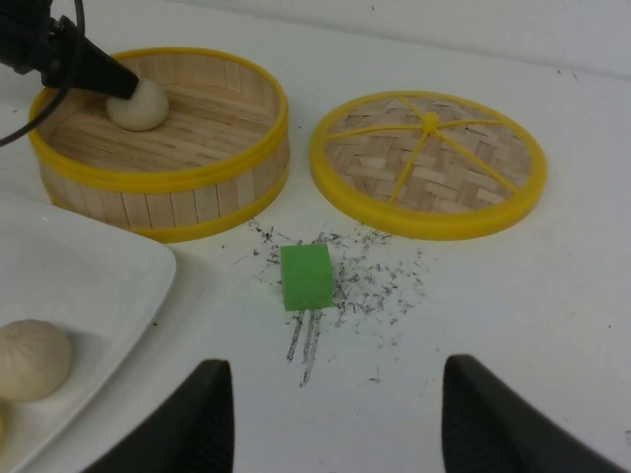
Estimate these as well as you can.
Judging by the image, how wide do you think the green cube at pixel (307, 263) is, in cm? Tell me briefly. Maybe 3.6 cm.
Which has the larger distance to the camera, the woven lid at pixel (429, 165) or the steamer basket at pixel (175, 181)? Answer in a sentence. The woven lid, it's more distant.
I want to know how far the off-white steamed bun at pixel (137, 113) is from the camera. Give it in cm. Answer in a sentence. I'd estimate 54.5 cm.
